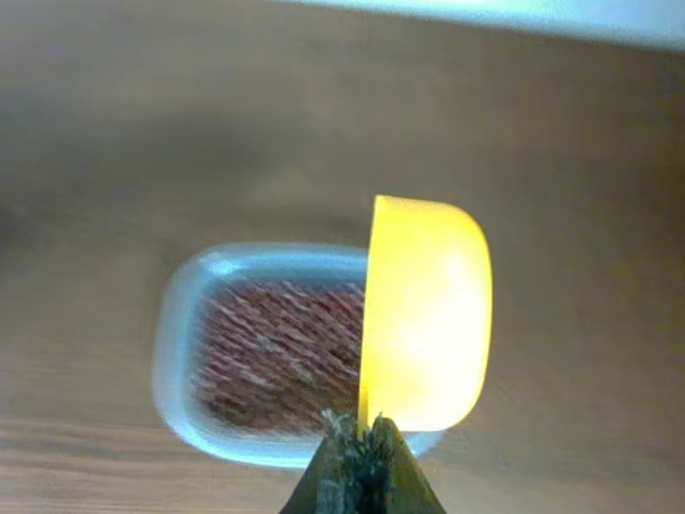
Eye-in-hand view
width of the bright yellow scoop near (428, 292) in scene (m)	0.030
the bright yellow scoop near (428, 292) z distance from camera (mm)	111
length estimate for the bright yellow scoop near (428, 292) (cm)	5.6
